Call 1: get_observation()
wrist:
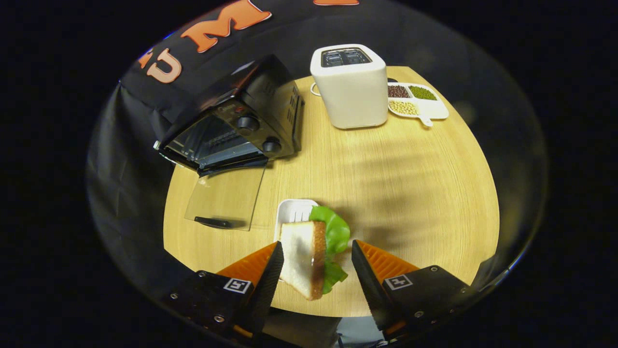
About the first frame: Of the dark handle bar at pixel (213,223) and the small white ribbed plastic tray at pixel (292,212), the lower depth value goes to the small white ribbed plastic tray.
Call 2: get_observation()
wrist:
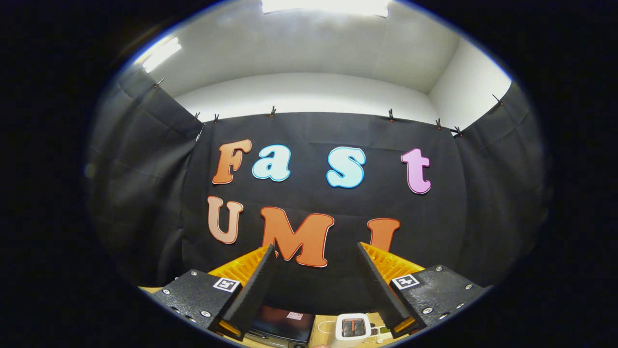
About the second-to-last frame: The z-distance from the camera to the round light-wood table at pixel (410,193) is 8.8 in.
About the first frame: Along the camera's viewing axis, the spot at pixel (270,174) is 12.6 in out.
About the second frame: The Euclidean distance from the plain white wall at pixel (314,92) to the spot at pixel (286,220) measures 64.7 in.
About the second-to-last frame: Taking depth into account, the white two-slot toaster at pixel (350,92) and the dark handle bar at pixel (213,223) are 16.5 in apart.
